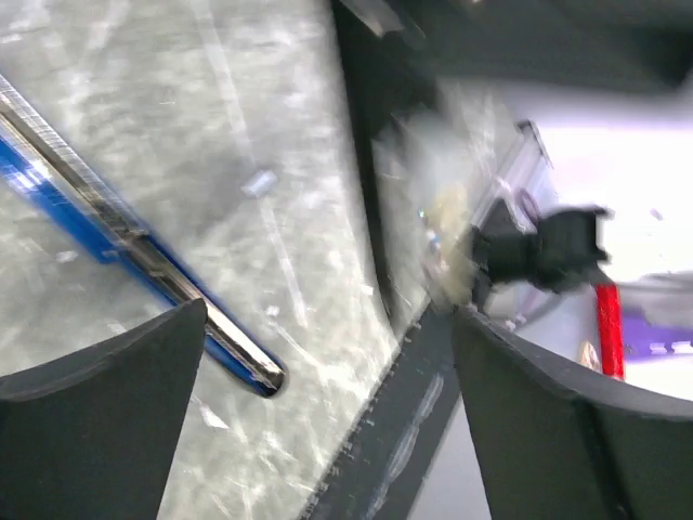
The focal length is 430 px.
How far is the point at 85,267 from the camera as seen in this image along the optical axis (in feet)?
0.802

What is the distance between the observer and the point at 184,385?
13.1 centimetres

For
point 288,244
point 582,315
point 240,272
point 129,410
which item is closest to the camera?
point 129,410

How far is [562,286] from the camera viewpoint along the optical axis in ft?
1.493

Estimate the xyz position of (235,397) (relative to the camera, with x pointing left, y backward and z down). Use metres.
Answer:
(0.078, -0.303, 0.096)

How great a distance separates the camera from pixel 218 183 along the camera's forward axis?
1.003 ft

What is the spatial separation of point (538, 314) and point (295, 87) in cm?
50.6

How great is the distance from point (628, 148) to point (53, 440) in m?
0.781

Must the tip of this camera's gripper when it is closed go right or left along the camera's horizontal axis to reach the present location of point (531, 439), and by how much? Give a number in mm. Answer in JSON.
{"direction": "right", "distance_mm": 44}

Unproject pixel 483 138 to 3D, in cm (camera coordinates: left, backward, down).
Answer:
(-18.9, -57.7, -17.0)

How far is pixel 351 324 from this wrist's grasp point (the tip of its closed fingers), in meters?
0.238

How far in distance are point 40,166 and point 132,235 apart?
0.060 m

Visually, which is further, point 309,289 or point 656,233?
point 656,233

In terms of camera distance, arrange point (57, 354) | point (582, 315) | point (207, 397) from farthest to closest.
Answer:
point (582, 315)
point (207, 397)
point (57, 354)

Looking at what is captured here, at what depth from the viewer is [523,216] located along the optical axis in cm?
63.3

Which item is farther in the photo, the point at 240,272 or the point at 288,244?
the point at 288,244

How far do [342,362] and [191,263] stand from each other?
160mm

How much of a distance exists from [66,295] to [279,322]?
14.6cm

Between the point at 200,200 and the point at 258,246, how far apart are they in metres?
0.055

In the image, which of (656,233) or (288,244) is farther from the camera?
(656,233)

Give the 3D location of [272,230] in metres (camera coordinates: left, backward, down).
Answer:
(0.057, -0.335, -0.026)

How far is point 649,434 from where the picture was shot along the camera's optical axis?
2.12 inches

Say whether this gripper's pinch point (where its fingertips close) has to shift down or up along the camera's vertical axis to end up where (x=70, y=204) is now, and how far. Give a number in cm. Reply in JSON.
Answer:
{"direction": "up", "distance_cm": 4.9}

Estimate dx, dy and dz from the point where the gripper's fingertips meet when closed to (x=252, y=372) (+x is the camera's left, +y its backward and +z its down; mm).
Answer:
(56, -134, 55)

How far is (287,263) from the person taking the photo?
13.48 inches

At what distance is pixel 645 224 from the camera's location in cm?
39.8

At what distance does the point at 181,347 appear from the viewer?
128mm
